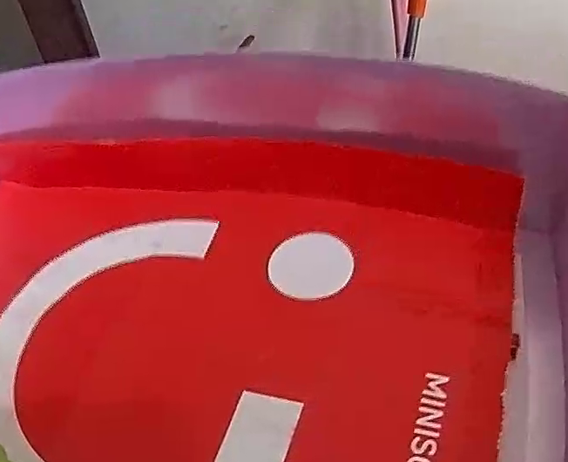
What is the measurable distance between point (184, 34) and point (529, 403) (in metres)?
1.23

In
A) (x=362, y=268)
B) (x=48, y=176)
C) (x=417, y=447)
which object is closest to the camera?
(x=417, y=447)

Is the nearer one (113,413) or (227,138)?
(113,413)

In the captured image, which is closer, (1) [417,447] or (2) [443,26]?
(1) [417,447]

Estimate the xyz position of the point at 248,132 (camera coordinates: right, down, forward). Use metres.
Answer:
(-0.013, -0.040, 0.214)

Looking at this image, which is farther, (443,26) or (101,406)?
(443,26)

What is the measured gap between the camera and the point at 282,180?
0.22 meters

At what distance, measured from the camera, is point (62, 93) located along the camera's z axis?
0.22 m

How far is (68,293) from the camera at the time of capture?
0.20 metres

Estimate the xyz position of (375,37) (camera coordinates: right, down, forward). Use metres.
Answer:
(0.208, -0.425, 1.097)

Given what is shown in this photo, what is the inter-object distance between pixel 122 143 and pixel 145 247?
0.163ft

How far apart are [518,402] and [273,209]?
0.390 feet

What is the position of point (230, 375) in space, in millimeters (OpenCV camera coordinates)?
(-17, 47, 168)

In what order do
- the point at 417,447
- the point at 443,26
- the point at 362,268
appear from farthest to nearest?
the point at 443,26, the point at 362,268, the point at 417,447

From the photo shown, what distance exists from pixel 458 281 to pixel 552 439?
0.06 metres

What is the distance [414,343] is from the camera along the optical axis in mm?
170

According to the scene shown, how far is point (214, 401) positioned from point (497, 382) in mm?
91

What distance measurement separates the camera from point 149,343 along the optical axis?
0.589 feet

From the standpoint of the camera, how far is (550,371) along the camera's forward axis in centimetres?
15.8

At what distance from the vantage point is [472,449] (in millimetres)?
142

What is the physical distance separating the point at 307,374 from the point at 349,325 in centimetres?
2.4

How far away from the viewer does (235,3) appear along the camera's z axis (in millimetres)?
1133

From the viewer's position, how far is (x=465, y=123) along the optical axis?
0.611 ft
